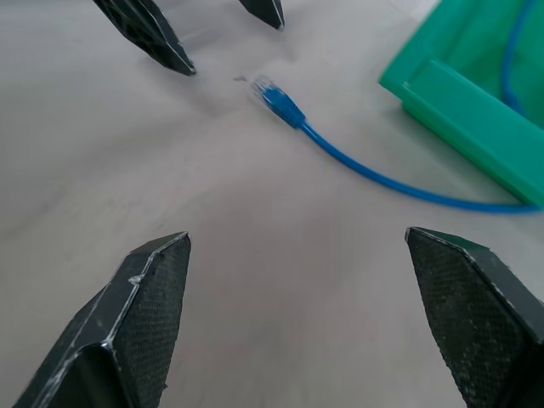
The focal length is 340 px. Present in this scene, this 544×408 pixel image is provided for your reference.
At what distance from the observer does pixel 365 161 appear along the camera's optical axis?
0.193m

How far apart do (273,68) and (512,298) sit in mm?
200

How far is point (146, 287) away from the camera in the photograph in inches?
2.71

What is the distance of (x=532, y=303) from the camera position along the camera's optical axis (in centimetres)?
6.0

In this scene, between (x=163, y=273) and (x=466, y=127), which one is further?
(x=466, y=127)

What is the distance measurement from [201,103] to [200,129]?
0.021 metres

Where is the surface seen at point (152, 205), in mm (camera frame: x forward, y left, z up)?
(162, 55, -1)

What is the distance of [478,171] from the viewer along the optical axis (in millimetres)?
199

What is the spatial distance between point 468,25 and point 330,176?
12.1 centimetres

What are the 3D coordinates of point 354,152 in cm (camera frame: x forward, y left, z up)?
(19.5, -5.0, 3.0)

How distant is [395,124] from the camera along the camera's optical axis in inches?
8.31

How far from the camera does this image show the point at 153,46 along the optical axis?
0.177m

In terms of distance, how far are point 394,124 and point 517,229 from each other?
0.089 m

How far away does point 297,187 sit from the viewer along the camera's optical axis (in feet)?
0.582

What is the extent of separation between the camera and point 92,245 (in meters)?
0.148

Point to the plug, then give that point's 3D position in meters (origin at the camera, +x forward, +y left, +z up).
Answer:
[274,94], at (0.207, -0.004, 0.067)

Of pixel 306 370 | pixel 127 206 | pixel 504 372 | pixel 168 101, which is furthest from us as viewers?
pixel 168 101

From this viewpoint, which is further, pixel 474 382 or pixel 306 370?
pixel 306 370
